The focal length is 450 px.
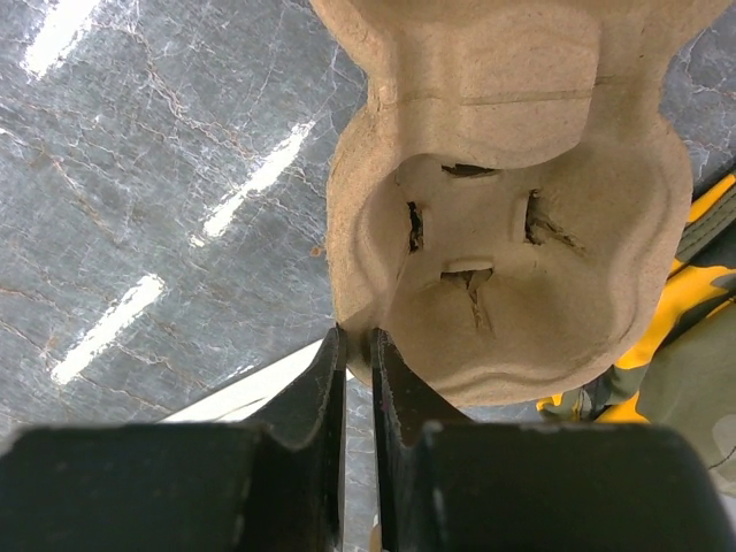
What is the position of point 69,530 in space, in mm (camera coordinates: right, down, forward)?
(-20, 17, 30)

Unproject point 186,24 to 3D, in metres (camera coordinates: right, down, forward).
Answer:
(-0.070, -0.098, 0.173)

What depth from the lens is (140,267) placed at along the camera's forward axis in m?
0.234

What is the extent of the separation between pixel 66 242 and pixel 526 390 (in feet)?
0.745

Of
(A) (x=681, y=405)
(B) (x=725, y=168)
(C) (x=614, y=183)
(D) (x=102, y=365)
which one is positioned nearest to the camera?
(C) (x=614, y=183)

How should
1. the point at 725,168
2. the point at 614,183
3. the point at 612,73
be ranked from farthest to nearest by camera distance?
the point at 725,168, the point at 614,183, the point at 612,73

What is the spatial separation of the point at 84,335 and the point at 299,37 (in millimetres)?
206

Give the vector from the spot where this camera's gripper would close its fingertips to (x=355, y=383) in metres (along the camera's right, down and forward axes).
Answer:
(-0.004, 0.046, 0.135)

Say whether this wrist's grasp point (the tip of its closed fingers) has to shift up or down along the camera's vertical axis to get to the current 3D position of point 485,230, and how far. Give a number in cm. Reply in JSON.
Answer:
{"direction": "up", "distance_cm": 3.9}

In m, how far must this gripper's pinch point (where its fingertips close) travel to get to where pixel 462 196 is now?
0.067

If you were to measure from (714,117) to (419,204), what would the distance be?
139 millimetres

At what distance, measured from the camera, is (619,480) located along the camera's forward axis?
32 mm

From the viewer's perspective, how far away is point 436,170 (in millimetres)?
165

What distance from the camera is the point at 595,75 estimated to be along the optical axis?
10.3 cm

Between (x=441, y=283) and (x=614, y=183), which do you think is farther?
(x=441, y=283)

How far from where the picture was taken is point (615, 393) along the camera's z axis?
0.244 m

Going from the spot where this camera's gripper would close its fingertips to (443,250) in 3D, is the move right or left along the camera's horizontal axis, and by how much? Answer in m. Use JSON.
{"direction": "right", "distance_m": 0.033}

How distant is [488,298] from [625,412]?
0.461 ft

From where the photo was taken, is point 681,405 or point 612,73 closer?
point 612,73

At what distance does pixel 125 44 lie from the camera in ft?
0.580

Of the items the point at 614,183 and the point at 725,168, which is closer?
the point at 614,183

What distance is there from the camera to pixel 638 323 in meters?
0.145

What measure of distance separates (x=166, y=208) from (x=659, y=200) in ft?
0.659

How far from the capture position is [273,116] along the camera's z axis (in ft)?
0.632

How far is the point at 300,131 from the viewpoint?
19.6 cm

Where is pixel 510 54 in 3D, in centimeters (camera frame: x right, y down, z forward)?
(3.2, -5.0, 10.1)
